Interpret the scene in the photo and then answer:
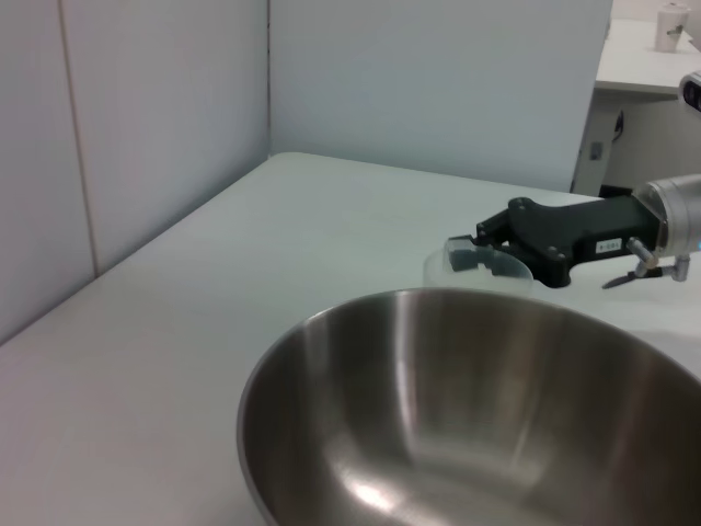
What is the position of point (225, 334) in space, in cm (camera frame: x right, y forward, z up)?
(-8.8, 49.6, -5.1)

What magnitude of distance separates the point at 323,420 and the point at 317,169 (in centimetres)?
49.3

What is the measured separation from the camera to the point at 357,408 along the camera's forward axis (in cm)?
37.7

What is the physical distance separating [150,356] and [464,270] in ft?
0.76

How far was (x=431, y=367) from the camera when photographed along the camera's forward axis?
394mm

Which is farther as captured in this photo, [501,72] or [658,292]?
[501,72]

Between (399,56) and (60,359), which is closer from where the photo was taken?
(60,359)

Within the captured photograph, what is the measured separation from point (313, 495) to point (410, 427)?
7.5 cm

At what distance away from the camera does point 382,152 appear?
2.795ft

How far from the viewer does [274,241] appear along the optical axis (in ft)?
2.08

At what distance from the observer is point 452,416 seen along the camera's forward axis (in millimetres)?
394

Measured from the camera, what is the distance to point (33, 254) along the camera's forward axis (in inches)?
19.29

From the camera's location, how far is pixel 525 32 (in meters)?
0.73

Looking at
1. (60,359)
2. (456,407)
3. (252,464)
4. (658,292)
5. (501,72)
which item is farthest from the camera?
(501,72)

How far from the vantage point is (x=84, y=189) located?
53.2 cm

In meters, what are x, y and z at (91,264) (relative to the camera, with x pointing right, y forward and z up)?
(-0.210, 0.560, 0.001)

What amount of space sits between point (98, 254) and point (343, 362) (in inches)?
11.39

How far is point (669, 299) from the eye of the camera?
567 mm

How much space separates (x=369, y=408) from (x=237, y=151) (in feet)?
1.63

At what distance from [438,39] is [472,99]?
0.08m

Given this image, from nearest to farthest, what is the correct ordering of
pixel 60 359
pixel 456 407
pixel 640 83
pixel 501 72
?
pixel 456 407 < pixel 60 359 < pixel 501 72 < pixel 640 83

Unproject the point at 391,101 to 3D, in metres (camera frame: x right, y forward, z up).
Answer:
(0.059, 0.818, 0.201)
